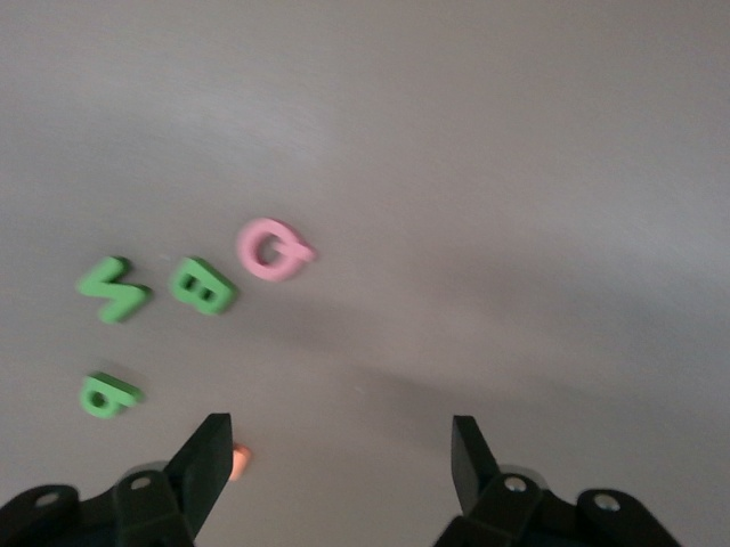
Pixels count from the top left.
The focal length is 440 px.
### What is the distance between the camera and the pink letter at (273, 247)? A rough figure will do.
25 centimeters

### Kindly provide the distance between point (99, 279) and the pink letter at (273, 247). A rough figure will do.
10 centimeters

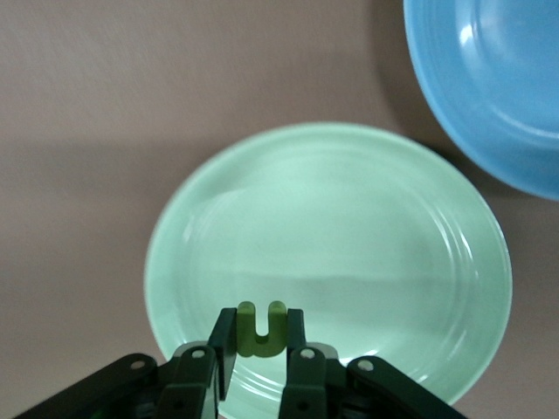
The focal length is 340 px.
### What is the distance between the camera and the green letter at (261, 347)? A rough figure will do.
15 centimeters

### Kindly provide the distance between point (403, 345) and point (426, 217). A rough figure will do.
9 centimeters

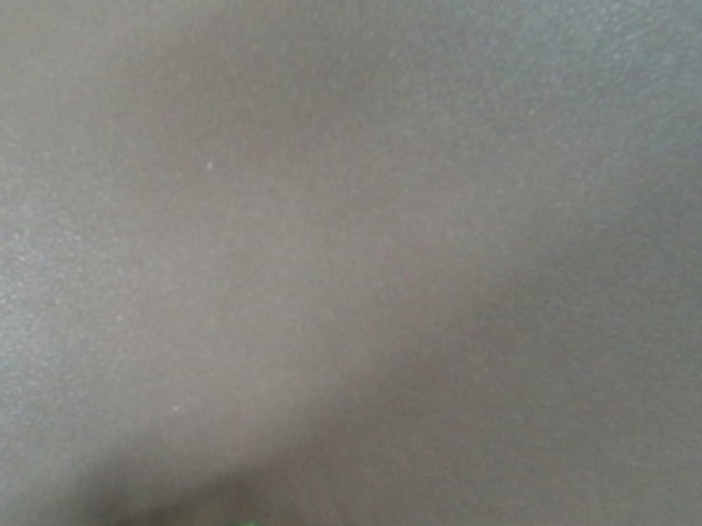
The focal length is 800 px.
### What is the distance between the camera and point (389, 29)? A rough figure will do.
15 centimeters

### Kindly provide the distance between point (651, 516) and point (389, 29). A rough figure will do.
11 centimeters

